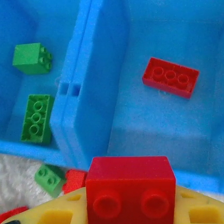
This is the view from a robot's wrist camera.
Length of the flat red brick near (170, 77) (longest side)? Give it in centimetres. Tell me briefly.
A ruler laid along the flat red brick near (170, 77) would read about 6.4 cm.
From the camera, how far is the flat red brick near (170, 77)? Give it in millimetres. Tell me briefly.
The z-distance from the camera to the flat red brick near (170, 77) is 263 mm.
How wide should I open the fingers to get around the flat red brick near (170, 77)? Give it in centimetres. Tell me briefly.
To grasp the flat red brick near (170, 77), the gripper must open about 3.7 cm.
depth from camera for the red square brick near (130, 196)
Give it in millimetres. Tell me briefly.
The red square brick near (130, 196) sits 71 mm from the camera.
